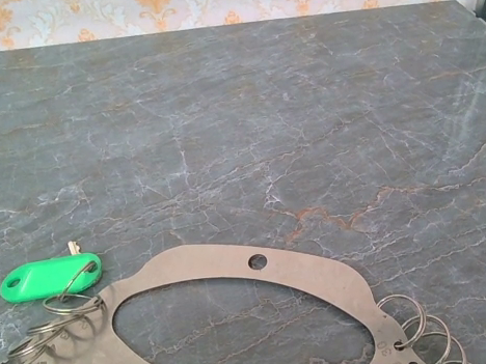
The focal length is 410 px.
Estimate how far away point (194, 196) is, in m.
0.23
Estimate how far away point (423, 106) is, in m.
0.28
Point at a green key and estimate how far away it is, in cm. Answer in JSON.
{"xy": [50, 278], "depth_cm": 19.3}
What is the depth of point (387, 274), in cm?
19.4
